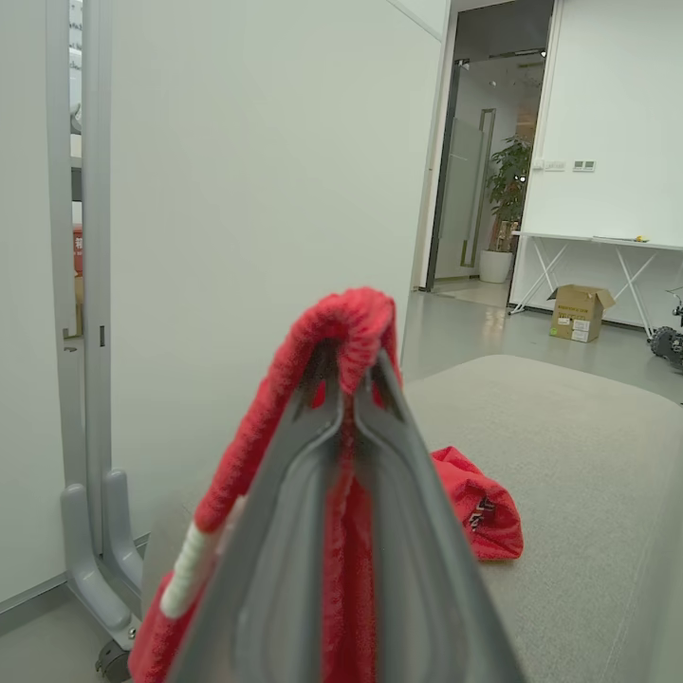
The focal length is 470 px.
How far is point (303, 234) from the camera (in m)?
1.05
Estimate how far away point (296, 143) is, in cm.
97.7
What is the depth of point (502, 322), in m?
3.70
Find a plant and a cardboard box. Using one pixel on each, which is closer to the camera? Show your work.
Plant: at (507, 190), depth ≈ 489.6 cm
Cardboard box: at (580, 311), depth ≈ 323.5 cm
Compare the depths: 323.5 < 489.6
Closer: cardboard box
